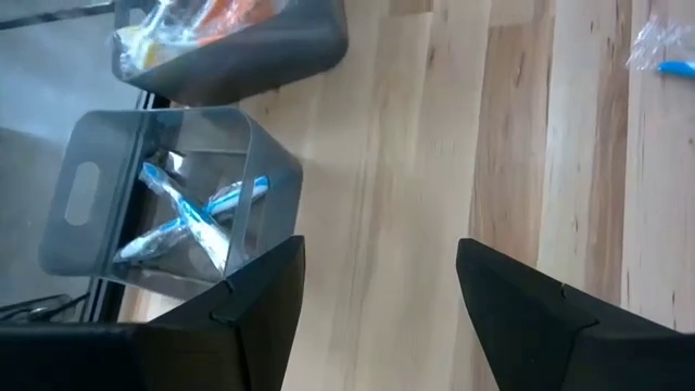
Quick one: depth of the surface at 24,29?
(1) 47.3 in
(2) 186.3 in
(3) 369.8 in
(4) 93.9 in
(4)
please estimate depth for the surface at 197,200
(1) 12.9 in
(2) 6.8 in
(1)
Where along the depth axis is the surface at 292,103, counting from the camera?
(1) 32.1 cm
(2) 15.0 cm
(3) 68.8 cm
(1)
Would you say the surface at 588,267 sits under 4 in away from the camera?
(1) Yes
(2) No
(2)
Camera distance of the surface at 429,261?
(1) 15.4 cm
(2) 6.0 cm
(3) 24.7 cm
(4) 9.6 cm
(3)
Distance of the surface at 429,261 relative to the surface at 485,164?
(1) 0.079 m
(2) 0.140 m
(1)
